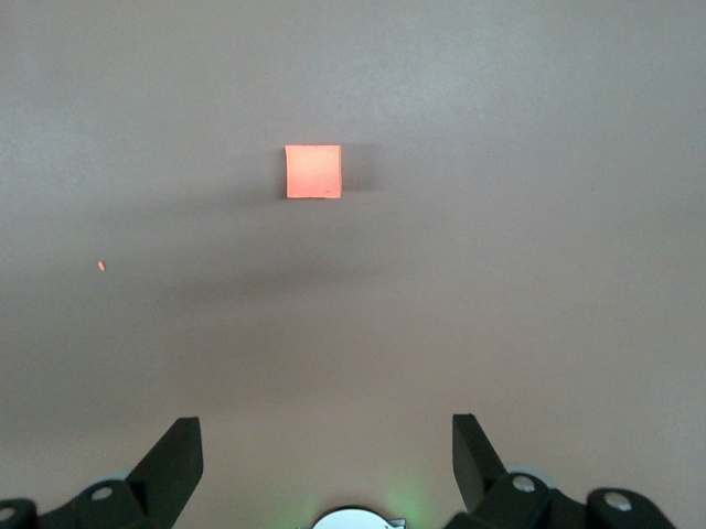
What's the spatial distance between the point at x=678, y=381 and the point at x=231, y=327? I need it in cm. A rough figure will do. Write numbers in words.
sixty-eight centimetres
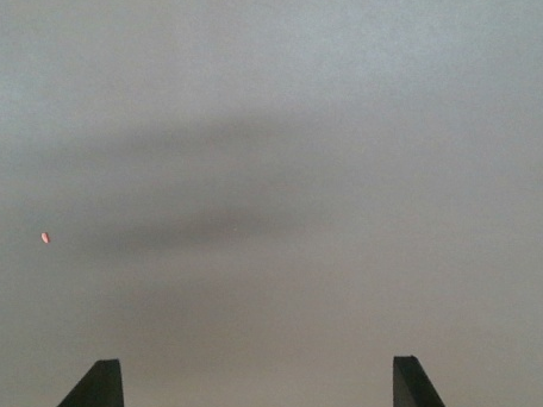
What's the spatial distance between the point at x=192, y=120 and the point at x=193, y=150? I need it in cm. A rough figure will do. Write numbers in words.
three centimetres
